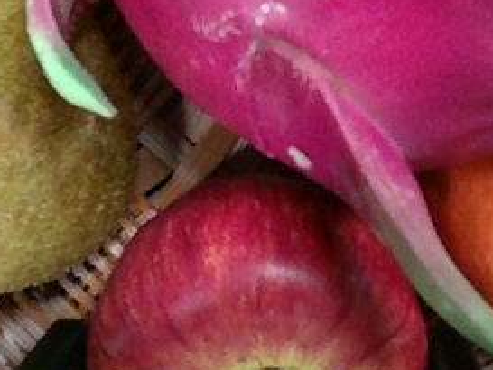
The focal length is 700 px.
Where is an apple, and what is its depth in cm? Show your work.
Pixel: (257, 347)
Endpoints: (89, 356), (427, 356)
Size in pixels = 427 - 89 = 338 px
Actual size: about 6.5 cm
Depth = focal length * actual size / size in pixels = 700 * 6.5 / 338 = 13.5 cm
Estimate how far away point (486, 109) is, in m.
0.108
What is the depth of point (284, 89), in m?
0.104
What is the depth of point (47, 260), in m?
0.145
